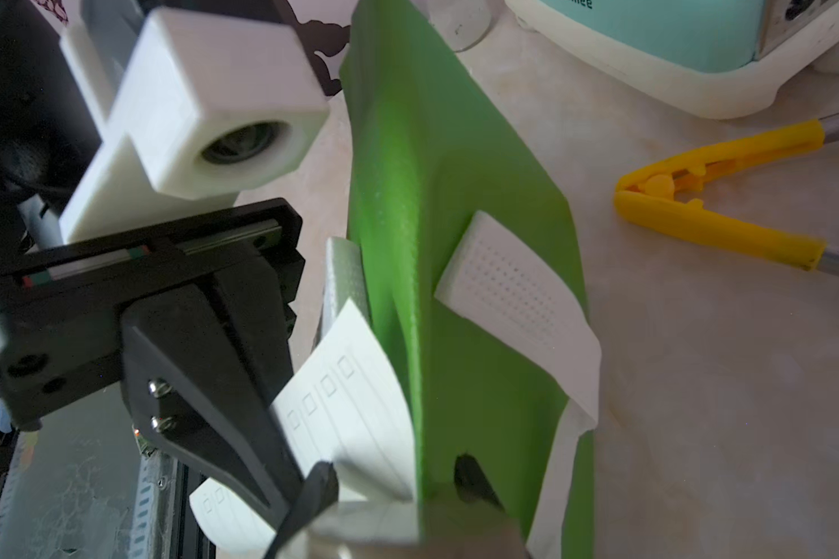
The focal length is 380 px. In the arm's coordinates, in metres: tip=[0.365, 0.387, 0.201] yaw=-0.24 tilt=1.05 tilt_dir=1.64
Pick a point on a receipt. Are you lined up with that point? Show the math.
Receipt: pixel (344, 409)
Where the gripper would land if lowered straight down: (400, 484)
Gap right in the image ≈ -0.008 m
Gap up in the image ≈ 0.015 m
Image right, in the arm's axes = (cos(yaw), sin(yaw)) = (cos(-0.24), sin(-0.24)) = (0.971, -0.238)
Image up, in the arm's axes = (-sin(yaw), cos(yaw)) = (0.238, 0.971)
Move = gap right × image right + gap up × image up = -0.008 × (0.971, -0.238) + 0.015 × (0.238, 0.971) = (-0.004, 0.016) m
Target = tip + move = (0.365, 0.387) + (-0.004, 0.016) = (0.361, 0.403) m
Length of the move = √((-0.004)² + 0.016²) = 0.016 m
Lined up (within 0.02 m)? 0.016 < 0.02, so yes
